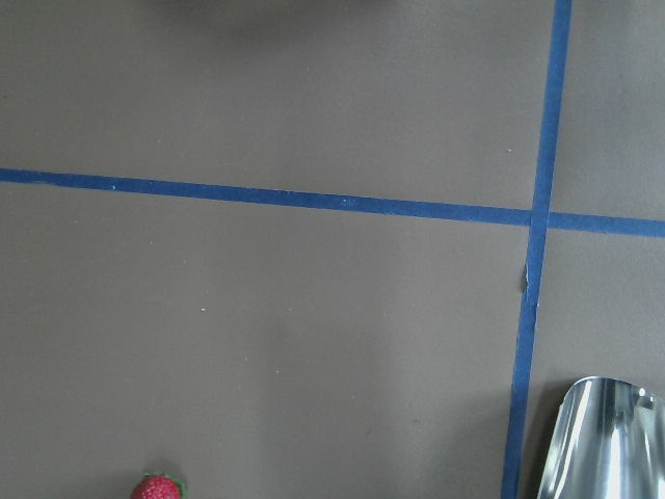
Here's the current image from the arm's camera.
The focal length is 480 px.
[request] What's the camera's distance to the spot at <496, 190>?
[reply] The camera is 30.4 cm from the spot at <496, 190>.
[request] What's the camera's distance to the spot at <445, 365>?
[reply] The camera is 31.2 cm from the spot at <445, 365>.
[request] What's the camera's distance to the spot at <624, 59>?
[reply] The camera is 29.2 cm from the spot at <624, 59>.
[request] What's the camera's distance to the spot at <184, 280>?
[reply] The camera is 33.5 cm from the spot at <184, 280>.
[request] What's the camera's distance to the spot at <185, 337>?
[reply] The camera is 33.6 cm from the spot at <185, 337>.
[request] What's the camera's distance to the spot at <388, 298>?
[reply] The camera is 31.6 cm from the spot at <388, 298>.
